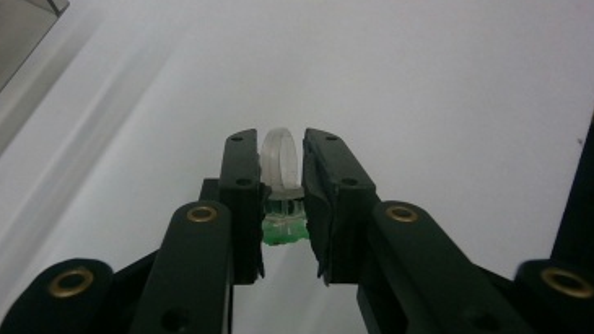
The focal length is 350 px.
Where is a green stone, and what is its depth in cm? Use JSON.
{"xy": [283, 210], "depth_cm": 9.5}
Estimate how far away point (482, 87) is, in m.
0.16
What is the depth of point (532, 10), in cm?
17.1
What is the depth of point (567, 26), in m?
0.17
